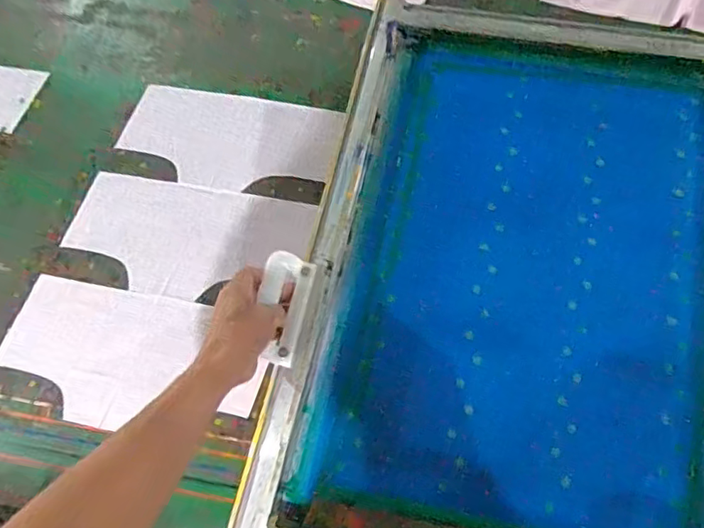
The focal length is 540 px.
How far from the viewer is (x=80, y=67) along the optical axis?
981 millimetres

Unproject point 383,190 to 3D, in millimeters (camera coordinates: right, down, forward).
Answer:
(45, -90, 686)

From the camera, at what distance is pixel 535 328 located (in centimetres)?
59.2

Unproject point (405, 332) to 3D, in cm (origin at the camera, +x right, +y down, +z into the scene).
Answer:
(6.6, 8.2, 62.7)

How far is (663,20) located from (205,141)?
0.728m

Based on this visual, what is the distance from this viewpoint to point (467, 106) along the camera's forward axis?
72.6cm

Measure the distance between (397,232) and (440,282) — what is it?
0.276 ft

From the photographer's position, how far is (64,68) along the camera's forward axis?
3.210 feet

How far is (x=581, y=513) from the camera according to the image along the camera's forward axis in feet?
1.637

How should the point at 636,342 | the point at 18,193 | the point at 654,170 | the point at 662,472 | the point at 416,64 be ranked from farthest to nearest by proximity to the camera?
the point at 18,193
the point at 416,64
the point at 654,170
the point at 636,342
the point at 662,472

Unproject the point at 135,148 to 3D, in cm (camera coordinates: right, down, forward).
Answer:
(-30.7, -16.4, 87.4)

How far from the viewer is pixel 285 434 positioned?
577mm

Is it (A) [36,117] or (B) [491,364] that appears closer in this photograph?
(B) [491,364]

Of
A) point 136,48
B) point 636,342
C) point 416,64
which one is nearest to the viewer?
point 636,342

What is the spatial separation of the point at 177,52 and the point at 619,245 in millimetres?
781

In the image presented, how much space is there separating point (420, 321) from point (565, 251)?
19.7 cm

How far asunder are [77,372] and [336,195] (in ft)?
1.231

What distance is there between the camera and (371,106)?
0.733 m

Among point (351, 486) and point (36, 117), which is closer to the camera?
point (351, 486)

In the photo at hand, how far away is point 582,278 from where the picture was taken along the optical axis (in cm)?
60.6

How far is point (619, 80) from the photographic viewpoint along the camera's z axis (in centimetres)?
71.2

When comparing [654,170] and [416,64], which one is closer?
[654,170]

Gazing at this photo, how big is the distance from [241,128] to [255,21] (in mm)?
230
